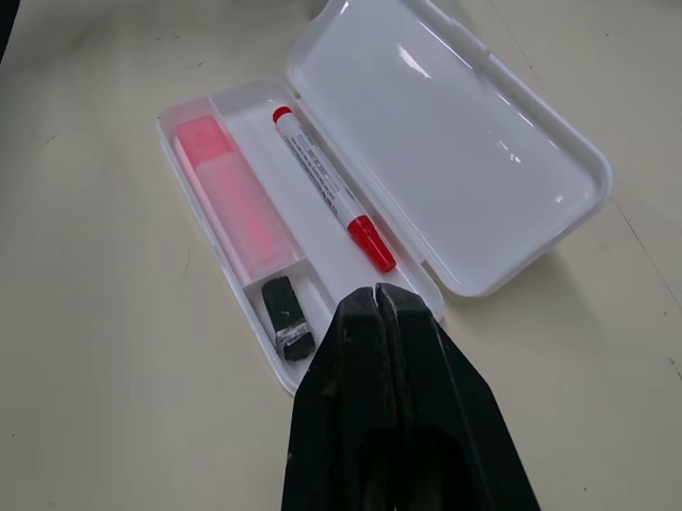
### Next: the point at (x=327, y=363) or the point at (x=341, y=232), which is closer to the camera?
the point at (x=327, y=363)

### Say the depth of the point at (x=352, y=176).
roughly 24.2 cm

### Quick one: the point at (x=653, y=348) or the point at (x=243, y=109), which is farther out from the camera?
the point at (x=243, y=109)

